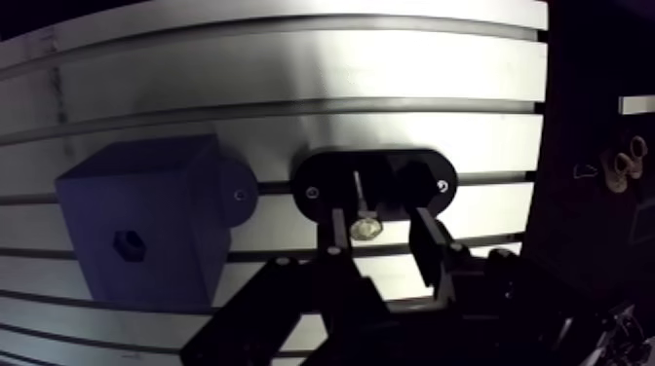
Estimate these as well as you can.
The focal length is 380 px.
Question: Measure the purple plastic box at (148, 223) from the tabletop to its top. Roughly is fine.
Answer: 3 inches

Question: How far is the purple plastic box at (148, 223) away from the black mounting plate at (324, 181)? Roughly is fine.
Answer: 4 inches

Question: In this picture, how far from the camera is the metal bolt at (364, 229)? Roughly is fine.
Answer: 7 inches

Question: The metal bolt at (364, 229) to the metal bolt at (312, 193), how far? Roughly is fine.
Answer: 2 inches

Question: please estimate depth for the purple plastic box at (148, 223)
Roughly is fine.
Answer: 6 inches

